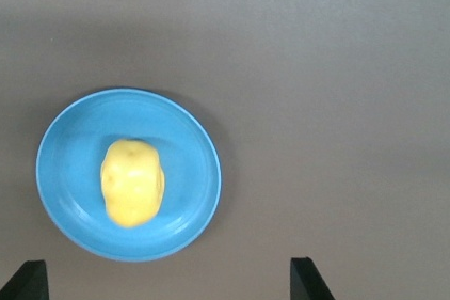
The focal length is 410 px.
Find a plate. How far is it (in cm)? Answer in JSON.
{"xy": [79, 137], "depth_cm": 44.4}
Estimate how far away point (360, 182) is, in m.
0.453
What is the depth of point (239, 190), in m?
0.461
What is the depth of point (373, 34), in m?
0.411
